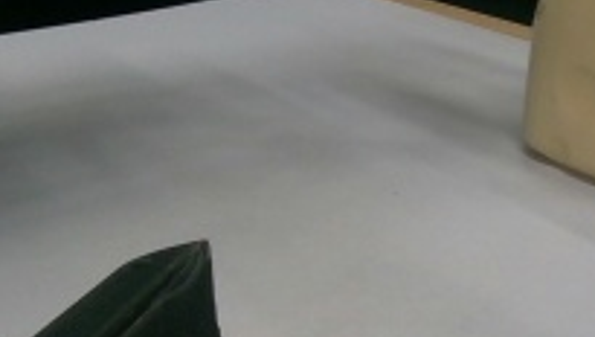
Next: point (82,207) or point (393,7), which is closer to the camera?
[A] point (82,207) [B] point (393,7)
A
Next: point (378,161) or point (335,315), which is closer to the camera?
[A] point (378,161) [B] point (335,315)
B
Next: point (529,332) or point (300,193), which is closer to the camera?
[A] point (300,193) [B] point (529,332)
B
